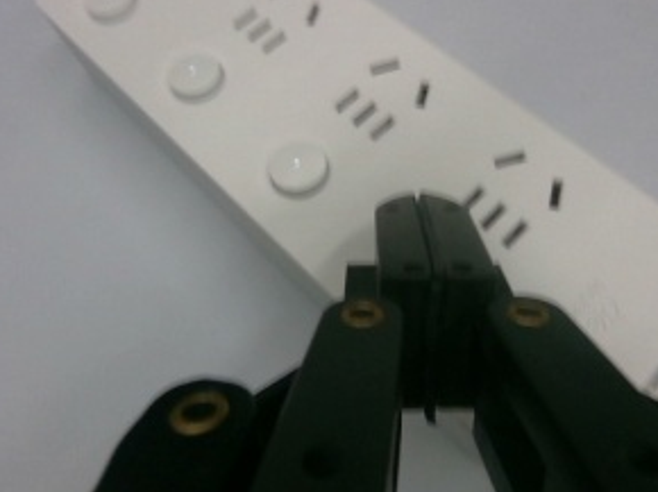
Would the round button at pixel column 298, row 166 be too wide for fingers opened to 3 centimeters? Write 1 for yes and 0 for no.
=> 0
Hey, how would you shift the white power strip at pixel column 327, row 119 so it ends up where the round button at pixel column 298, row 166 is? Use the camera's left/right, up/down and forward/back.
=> 0.7 centimeters to the left, 1.3 centimeters down, 0.6 centimeters back
